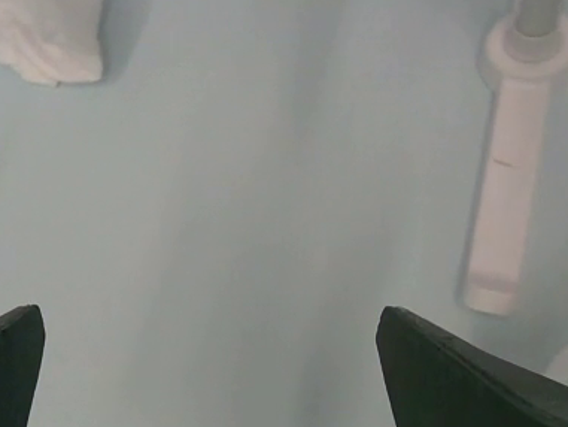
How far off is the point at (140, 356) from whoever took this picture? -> 39.4 centimetres
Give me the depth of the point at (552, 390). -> 9.4 centimetres
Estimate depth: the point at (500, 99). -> 40.7 centimetres
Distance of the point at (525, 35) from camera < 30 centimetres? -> No
